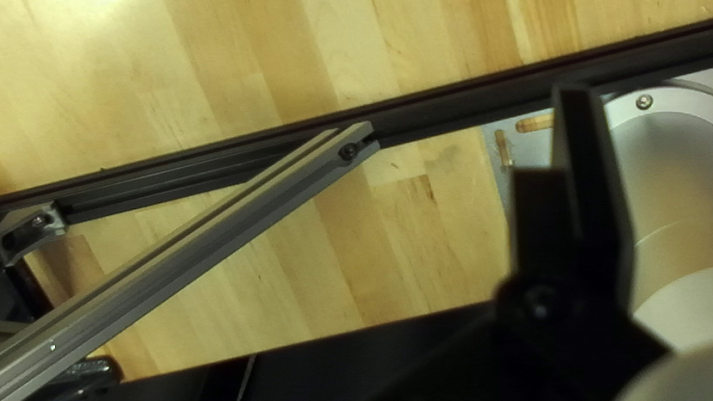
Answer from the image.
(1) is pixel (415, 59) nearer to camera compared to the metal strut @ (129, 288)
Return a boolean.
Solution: false
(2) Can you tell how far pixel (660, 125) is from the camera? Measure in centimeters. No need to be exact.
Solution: Looking through the camera, pixel (660, 125) is about 47 centimeters away.
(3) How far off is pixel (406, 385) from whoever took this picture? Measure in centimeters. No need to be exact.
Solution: From where the picture was taken, pixel (406, 385) is about 10 centimeters away.
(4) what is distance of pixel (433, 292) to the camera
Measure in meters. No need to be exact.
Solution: Measured from the camera, pixel (433, 292) is 0.59 meters away.
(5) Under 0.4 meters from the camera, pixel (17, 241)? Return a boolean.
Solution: false
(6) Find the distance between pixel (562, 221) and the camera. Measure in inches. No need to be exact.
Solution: Pixel (562, 221) lies at roughly 5 inches from the camera.
